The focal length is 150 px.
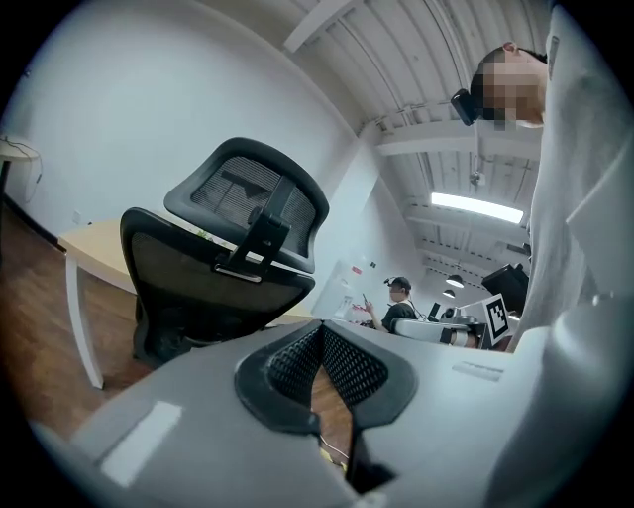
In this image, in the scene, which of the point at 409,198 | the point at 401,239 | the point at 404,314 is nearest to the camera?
the point at 404,314

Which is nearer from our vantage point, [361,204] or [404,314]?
[404,314]

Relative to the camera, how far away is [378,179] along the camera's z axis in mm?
2145

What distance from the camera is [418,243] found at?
4.254 meters

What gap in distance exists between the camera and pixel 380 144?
1581 mm

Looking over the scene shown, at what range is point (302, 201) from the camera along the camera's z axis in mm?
333

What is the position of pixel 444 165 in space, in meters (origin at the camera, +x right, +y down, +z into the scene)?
(1.791, -1.223, 1.573)

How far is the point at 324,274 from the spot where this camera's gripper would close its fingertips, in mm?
1649

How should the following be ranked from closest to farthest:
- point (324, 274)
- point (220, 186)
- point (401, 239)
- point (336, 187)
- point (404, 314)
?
point (220, 186) < point (404, 314) < point (336, 187) < point (324, 274) < point (401, 239)

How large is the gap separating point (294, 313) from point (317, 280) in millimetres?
1084

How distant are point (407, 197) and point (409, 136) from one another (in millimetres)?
1740

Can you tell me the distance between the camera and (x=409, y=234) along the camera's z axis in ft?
11.719

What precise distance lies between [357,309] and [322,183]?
2304 millimetres

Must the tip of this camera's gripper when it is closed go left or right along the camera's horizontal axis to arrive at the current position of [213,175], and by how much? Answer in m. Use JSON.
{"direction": "left", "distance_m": 0.203}

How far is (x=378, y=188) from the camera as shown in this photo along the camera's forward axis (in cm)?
227.6

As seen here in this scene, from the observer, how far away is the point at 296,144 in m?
1.300

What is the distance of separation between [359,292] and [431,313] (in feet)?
6.771

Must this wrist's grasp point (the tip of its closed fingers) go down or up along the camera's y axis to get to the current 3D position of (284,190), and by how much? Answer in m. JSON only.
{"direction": "up", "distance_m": 0.171}

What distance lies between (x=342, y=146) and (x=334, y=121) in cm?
31.4

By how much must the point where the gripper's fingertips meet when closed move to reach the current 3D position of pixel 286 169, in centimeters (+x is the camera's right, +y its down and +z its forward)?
(-6.9, -21.3, 15.6)

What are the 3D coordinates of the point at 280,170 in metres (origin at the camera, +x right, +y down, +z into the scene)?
(-0.073, -0.157, 0.264)

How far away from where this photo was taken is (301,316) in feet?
2.071

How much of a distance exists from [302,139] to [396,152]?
3.814ft

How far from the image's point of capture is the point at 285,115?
1.123 m

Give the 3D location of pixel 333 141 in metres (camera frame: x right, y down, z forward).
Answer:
(0.176, -1.288, 1.519)

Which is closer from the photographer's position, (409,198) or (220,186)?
(220,186)

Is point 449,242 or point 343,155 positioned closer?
point 343,155
